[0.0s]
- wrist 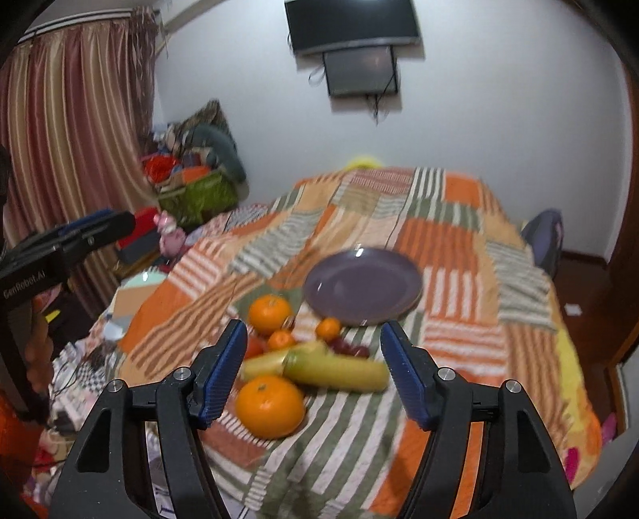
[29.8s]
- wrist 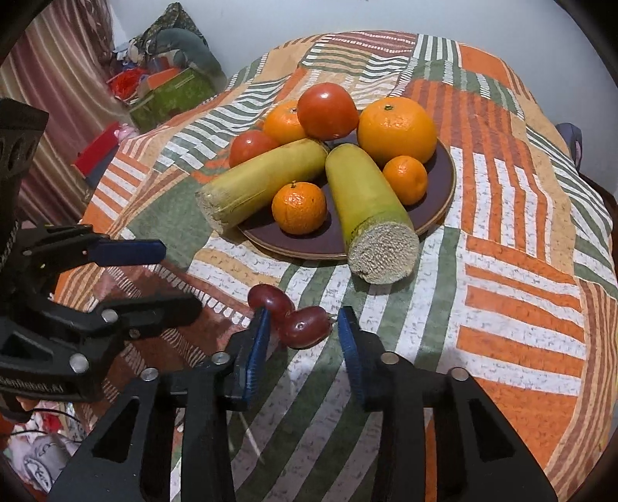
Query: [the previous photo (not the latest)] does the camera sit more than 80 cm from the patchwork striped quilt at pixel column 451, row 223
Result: nope
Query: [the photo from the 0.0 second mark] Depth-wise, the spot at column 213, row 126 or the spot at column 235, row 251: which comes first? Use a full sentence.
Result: Between the spot at column 213, row 126 and the spot at column 235, row 251, the one that comes first in depth is the spot at column 235, row 251.
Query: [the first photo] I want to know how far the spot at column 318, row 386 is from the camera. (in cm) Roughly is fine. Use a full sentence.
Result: Measured from the camera, the spot at column 318, row 386 is 25 cm away.
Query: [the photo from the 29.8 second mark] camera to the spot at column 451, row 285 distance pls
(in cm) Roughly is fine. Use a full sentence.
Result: The image puts the spot at column 451, row 285 at a depth of 12 cm.
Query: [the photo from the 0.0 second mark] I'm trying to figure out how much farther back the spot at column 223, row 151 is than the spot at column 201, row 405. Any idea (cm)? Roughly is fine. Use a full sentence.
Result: Relative to the camera, the spot at column 223, row 151 is deeper than the spot at column 201, row 405 by 145 cm.
